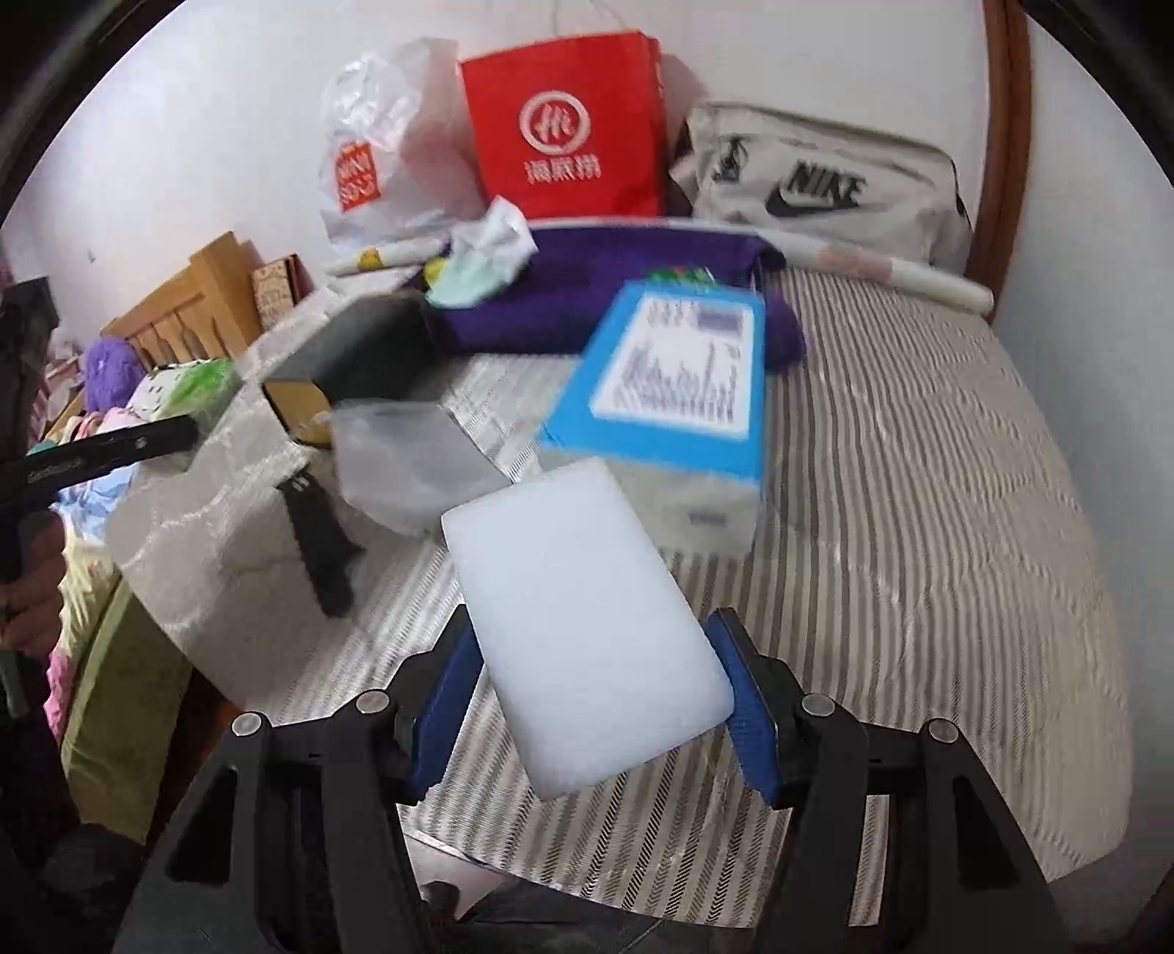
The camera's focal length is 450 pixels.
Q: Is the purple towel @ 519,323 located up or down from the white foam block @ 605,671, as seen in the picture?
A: up
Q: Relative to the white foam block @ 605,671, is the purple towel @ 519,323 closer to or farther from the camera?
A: farther
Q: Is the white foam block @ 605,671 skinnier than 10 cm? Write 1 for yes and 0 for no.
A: 1
